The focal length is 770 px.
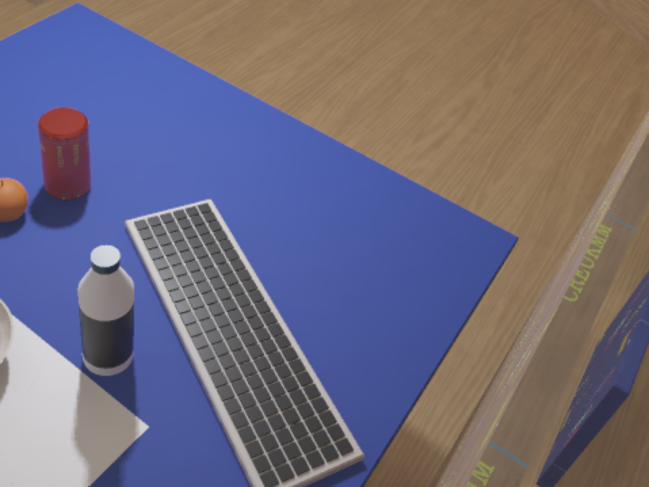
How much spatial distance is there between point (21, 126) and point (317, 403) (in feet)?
2.105

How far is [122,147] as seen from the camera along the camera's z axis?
1178 mm

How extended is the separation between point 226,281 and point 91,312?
0.747 feet

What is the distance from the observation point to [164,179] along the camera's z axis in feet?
3.763

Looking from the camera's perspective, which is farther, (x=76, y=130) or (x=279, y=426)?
(x=76, y=130)

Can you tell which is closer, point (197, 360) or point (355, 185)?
point (197, 360)

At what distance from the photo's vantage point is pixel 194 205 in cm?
110.3

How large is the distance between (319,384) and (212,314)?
162 millimetres

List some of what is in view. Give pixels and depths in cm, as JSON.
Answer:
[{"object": "can", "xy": [65, 152], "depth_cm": 101.6}, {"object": "bottle", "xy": [106, 314], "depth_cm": 82.6}, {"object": "keyboard", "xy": [243, 353], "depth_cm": 94.7}]

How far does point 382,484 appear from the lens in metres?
1.748

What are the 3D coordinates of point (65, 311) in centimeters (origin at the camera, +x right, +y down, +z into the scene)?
(-32.4, 8.5, 96.1)

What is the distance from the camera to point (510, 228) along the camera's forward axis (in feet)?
7.824

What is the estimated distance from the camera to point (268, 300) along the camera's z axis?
39.84 inches

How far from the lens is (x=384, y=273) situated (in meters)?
1.099

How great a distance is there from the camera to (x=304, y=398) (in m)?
0.921

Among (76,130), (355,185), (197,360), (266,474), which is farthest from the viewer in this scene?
(355,185)

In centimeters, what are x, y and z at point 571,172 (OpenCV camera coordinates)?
(83.1, -23.9, 262.6)

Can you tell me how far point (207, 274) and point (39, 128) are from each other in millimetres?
297
